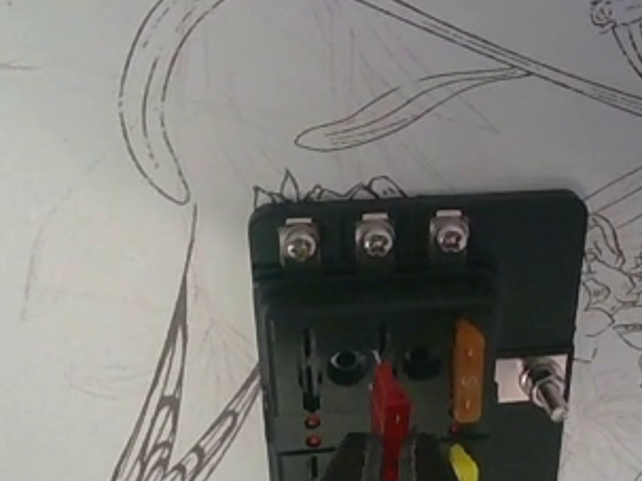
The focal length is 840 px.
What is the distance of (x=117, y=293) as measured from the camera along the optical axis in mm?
177

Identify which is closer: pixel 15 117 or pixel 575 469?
pixel 15 117

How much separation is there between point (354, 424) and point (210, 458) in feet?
0.14

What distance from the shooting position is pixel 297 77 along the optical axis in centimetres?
16.4

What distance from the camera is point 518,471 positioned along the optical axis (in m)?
0.19

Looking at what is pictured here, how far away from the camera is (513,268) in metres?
0.17

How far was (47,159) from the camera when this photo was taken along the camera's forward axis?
0.545 ft

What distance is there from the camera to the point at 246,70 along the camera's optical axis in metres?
0.16

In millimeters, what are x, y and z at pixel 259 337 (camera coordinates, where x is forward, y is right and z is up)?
(170, -12, -20)

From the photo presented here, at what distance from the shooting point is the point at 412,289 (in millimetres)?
164

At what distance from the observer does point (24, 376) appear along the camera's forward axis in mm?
182

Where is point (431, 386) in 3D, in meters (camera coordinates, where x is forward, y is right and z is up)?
(0.166, 0.022, -0.030)

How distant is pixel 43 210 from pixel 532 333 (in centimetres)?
10.5

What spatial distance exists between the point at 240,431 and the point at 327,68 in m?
0.08

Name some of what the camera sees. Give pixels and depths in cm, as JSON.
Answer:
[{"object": "fuse box", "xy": [414, 293], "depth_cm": 16.2}, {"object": "red fuse", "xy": [388, 407], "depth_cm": 13.6}]

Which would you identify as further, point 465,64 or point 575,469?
point 575,469

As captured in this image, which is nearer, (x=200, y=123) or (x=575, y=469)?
(x=200, y=123)

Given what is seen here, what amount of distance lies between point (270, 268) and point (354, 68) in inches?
1.65
